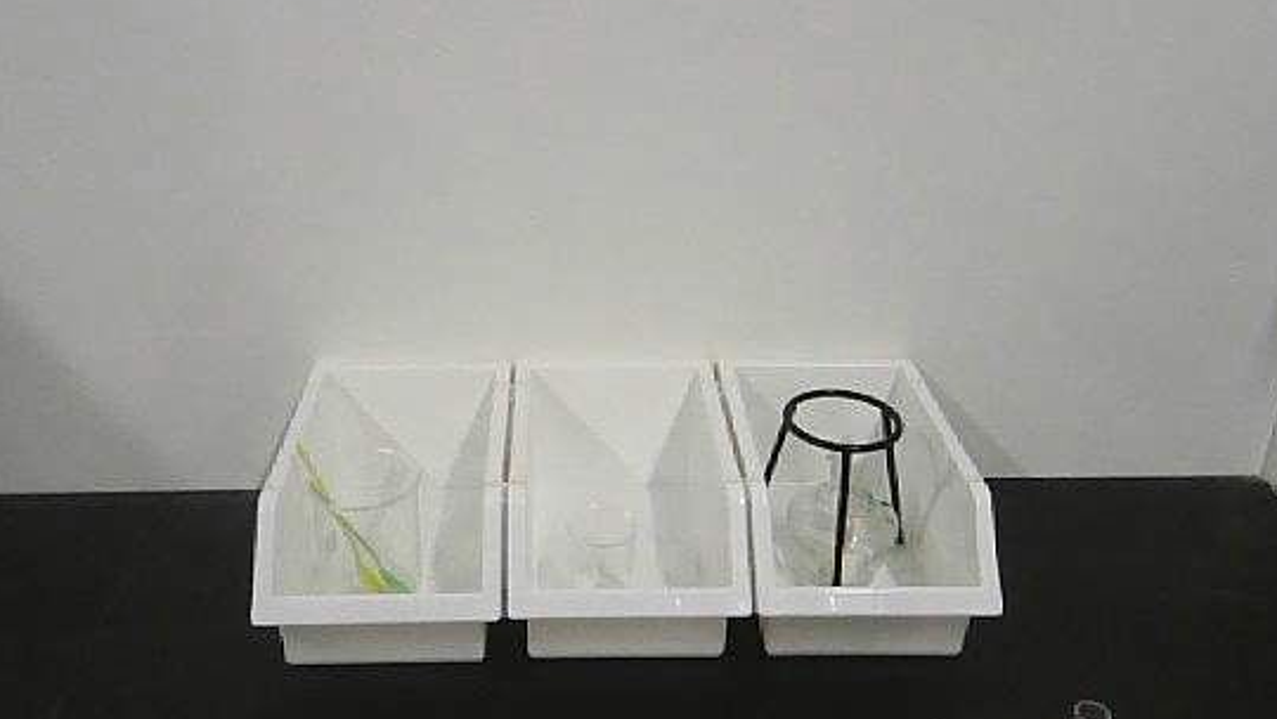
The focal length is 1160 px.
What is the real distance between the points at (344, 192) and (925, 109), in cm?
42.6
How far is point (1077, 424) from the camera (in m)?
0.959
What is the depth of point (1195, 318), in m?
0.912
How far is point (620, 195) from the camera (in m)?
0.860
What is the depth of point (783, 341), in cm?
91.0
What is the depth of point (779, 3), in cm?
80.8
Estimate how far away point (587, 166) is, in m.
0.852
